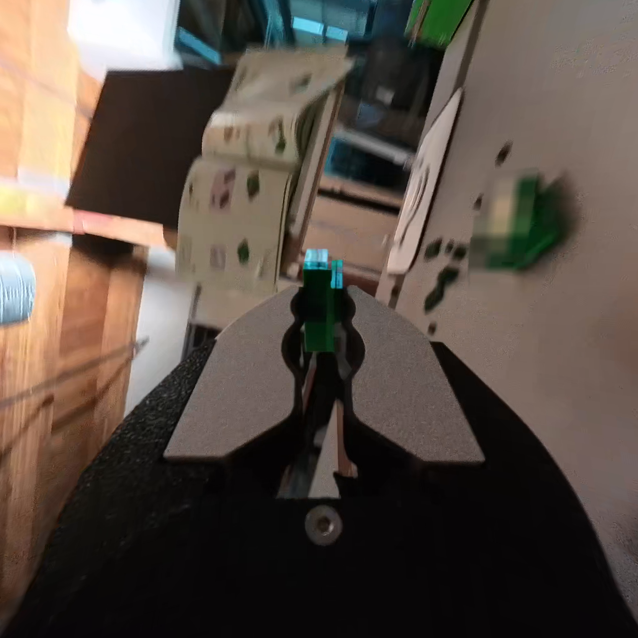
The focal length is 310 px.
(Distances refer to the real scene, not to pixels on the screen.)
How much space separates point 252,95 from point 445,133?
28.0cm

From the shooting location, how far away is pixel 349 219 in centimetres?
377.2

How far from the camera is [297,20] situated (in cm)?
482.4

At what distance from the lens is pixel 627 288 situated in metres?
0.106

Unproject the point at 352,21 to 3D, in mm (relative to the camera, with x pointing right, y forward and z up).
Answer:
(514, 4662, 4604)

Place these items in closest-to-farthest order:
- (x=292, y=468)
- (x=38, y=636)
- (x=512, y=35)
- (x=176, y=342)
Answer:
(x=38, y=636), (x=512, y=35), (x=292, y=468), (x=176, y=342)

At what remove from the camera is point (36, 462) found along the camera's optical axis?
305.4 centimetres

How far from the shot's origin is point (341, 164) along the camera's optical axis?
143.89 inches

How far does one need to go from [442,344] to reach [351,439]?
42 mm

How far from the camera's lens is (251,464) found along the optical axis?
0.217 feet

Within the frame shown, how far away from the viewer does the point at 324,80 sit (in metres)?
0.389

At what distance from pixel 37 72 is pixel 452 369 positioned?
3.737 metres

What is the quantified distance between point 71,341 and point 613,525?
4.540 meters

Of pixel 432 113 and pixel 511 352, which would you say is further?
pixel 432 113

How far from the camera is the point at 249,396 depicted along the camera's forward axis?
0.254ft

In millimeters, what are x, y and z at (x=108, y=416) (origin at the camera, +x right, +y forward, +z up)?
(-2891, 4285, -1335)

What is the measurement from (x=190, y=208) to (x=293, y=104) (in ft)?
0.664

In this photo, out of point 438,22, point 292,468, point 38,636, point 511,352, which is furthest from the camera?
point 292,468

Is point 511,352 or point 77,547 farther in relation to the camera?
point 511,352

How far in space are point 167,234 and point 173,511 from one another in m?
0.508

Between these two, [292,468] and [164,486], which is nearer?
[164,486]

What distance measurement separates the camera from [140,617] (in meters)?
0.042

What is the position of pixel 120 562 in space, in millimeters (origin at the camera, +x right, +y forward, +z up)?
(-29, 46, -36)
